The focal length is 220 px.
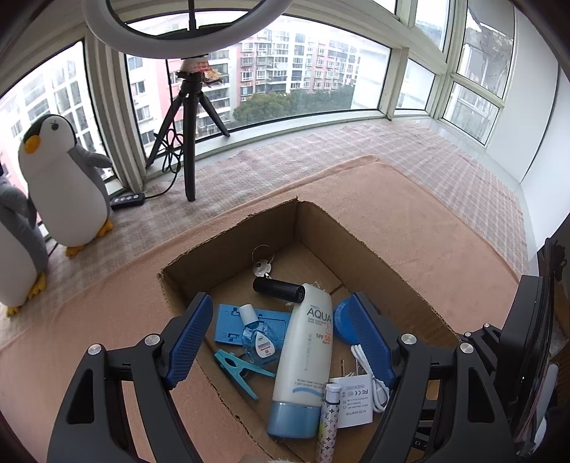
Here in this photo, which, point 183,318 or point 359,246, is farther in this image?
point 359,246

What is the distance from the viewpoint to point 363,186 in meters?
0.362

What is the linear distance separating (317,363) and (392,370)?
0.105m

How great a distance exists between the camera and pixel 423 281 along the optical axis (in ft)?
0.793

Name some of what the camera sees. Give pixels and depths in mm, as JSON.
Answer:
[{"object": "cardboard box", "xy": [363, 246], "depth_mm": 193}, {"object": "sunscreen bottle", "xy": [303, 360], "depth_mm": 150}]

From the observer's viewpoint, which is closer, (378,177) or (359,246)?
(359,246)

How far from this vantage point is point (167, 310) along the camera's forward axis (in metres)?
0.202

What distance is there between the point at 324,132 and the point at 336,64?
0.227 meters

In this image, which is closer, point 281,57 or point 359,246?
point 359,246

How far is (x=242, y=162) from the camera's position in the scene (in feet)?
1.295

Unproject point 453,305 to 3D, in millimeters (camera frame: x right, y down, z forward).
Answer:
(232, 92, 217)

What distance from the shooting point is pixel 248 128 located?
17.90 inches

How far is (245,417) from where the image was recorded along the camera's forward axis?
0.365 feet

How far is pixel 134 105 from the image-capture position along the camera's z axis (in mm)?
266

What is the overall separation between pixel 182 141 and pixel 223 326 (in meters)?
0.278

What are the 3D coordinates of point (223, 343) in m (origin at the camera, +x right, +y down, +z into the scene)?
(-0.051, 0.095, 0.176)

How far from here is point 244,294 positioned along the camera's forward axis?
218 mm

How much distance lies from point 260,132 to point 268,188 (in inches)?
7.66
